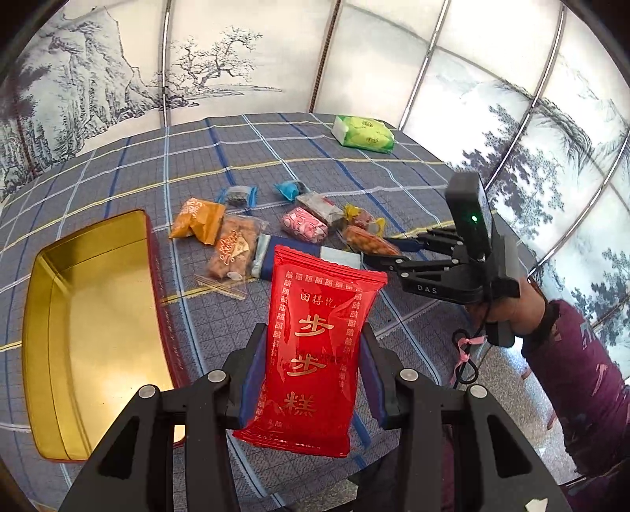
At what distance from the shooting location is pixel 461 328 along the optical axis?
264mm

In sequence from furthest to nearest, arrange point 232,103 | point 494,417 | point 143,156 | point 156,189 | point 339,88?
point 339,88 → point 232,103 → point 143,156 → point 156,189 → point 494,417

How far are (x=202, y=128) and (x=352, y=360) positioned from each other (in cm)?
58.8

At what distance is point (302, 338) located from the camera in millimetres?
102

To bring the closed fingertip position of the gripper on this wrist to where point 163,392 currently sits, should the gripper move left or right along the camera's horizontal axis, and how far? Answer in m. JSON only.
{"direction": "left", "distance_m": 0.052}

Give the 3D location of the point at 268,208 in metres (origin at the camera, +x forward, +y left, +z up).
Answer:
(0.323, 0.062, 0.082)

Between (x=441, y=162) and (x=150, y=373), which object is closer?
(x=150, y=373)

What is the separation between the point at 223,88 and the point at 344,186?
52.9cm

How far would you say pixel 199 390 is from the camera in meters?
0.064

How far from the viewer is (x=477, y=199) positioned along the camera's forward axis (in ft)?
0.494

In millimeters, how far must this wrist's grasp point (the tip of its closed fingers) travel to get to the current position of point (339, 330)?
30

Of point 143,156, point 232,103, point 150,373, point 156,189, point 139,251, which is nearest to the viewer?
point 150,373

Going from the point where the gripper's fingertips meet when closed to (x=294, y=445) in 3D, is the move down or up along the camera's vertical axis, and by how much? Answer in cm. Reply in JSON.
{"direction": "down", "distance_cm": 4.7}

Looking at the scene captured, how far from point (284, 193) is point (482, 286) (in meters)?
0.270

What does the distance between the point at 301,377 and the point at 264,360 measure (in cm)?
1.8

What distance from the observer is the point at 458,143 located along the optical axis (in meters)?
0.834

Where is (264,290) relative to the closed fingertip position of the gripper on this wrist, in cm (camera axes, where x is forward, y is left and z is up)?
(11.5, 5.0, 1.2)

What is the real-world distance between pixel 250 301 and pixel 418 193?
393 mm

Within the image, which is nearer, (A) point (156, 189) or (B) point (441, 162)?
(A) point (156, 189)

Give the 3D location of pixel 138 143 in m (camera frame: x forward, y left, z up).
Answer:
(0.391, 0.401, 0.284)

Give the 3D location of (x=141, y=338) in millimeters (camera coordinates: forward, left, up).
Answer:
(183, 165, -68)

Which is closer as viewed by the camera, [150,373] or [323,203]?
[150,373]

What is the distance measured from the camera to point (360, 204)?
1.218 feet

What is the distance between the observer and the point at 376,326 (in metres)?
0.245

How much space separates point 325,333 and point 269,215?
0.243 meters

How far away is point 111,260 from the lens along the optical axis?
0.716ft

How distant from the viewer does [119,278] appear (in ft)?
0.689
